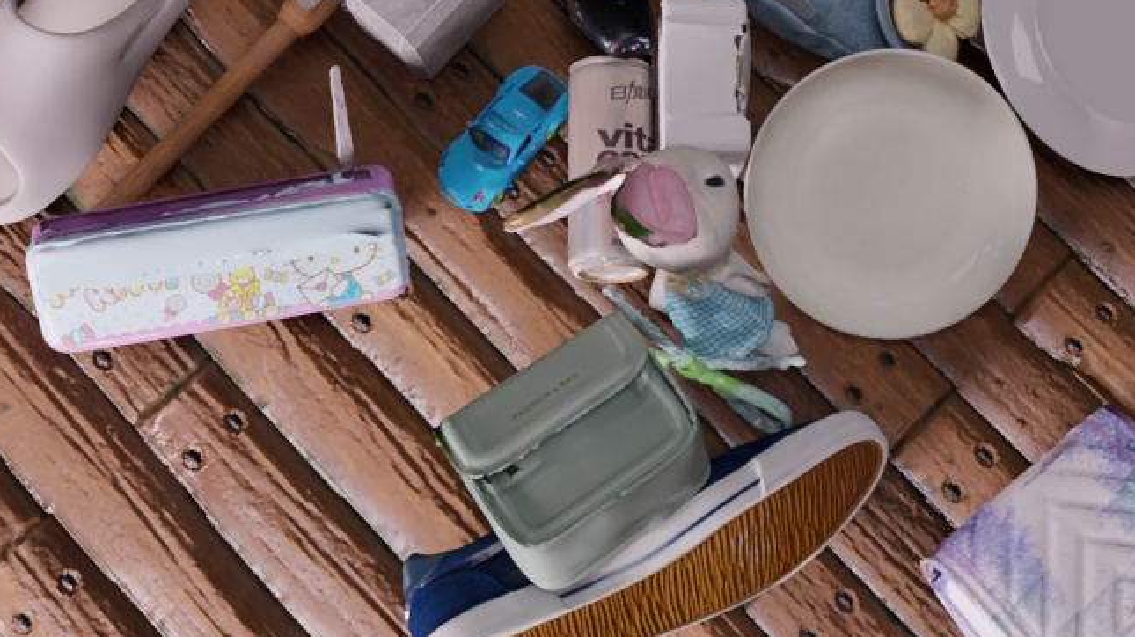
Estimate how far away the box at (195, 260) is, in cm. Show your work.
Endpoints: (31, 291), (405, 228)
Actual span: about 22.5 cm
Apparent span = sqrt((405 - 31)^2 + (291 - 228)^2) = 379 px
Focal length: about 1610 px
Depth = focal length * actual span / apparent span = 1610 * 22.5 / 379 = 95.6 cm
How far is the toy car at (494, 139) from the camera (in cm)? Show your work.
Endpoints: (558, 76), (452, 203)
Actual span: about 10.5 cm
Apparent span = sqrt((558 - 452)^2 + (203 - 76)^2) = 165 px
Depth = focal length * actual span / apparent span = 1610 * 10.5 / 165 = 102.5 cm
